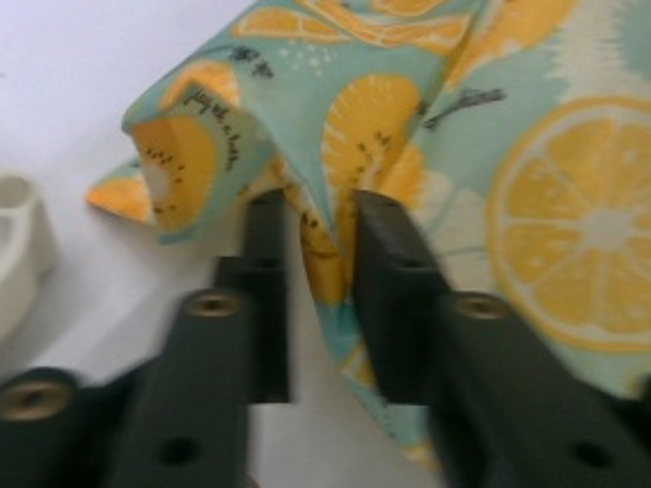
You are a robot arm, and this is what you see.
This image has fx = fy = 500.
At which pixel can you see the cloth, and how far away, in centimeters? If something is missing from the image, reply "null". 604,200, 11.0 cm
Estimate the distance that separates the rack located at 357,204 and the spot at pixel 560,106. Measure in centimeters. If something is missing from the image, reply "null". null
